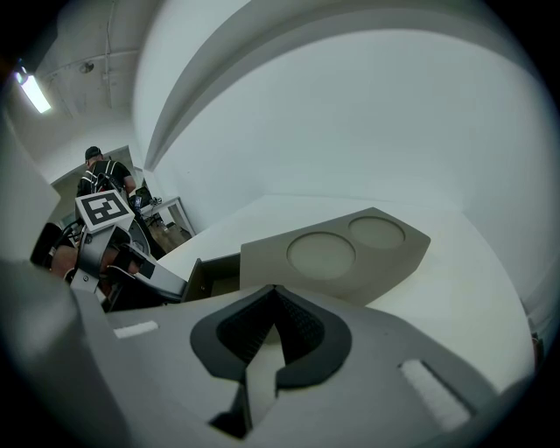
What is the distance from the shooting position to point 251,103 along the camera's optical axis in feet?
1.483

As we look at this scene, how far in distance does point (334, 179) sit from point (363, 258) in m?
0.373

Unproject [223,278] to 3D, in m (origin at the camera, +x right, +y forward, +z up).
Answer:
(-0.096, 0.219, -0.107)

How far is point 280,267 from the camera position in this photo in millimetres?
141

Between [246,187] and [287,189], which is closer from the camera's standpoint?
[287,189]

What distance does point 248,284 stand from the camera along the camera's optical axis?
0.440 ft

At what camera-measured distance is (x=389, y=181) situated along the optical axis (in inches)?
12.84

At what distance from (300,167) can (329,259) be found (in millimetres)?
426

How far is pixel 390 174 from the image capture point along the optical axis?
0.316m

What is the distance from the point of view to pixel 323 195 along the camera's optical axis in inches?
19.07

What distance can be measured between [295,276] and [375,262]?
8.8cm

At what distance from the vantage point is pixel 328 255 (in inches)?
5.60

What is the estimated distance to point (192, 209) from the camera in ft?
4.756

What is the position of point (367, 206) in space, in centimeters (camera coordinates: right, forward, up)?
(27.2, 34.7, 3.8)

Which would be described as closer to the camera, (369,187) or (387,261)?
(387,261)

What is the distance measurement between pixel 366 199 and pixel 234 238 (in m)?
0.436

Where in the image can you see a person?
(101, 176)

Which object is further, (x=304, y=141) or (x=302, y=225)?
(x=304, y=141)
